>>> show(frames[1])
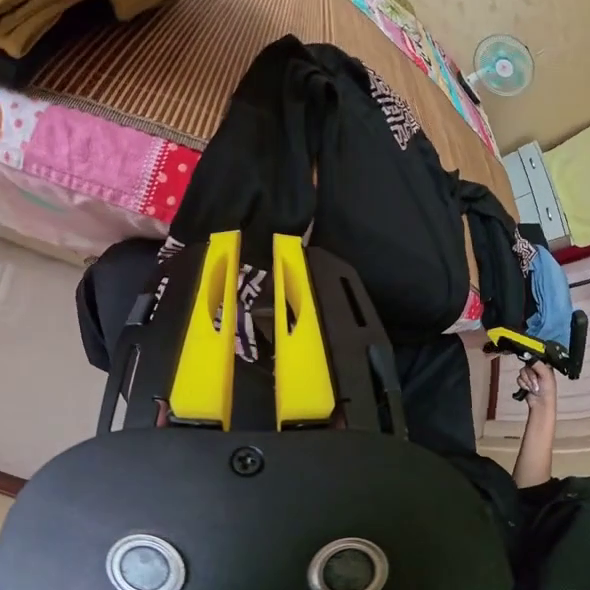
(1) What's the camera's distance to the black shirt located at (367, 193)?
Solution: I'd say 14.0 in.
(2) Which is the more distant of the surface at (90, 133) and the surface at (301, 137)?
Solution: The surface at (301, 137) is the farther one.
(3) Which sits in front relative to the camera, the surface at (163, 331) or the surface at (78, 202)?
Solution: The surface at (163, 331) is closer to the camera.
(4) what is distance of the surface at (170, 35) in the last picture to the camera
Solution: Its depth is about 8.2 in.
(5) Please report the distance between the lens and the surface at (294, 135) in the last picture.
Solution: Close to 10.6 in.
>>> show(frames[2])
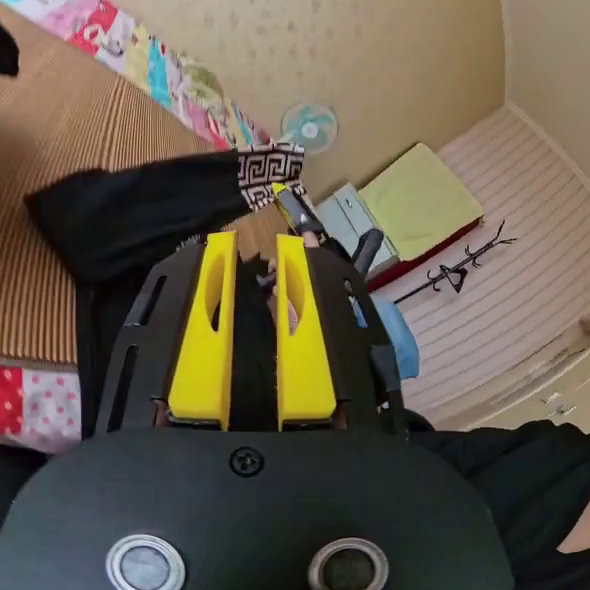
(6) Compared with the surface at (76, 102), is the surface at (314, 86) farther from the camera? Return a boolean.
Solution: True
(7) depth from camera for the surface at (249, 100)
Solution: That's 56.7 in.
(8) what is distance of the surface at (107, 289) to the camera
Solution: 11.8 in.
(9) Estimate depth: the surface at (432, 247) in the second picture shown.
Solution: Close to 89.4 in.
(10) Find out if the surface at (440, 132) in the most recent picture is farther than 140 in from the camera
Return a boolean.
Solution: False
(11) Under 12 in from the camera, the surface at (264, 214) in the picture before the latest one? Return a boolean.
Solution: True
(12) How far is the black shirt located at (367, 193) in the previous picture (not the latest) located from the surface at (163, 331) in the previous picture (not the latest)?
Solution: That's roughly 13.5 in.
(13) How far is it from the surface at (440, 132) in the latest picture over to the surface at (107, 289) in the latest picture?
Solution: ~120.4 in
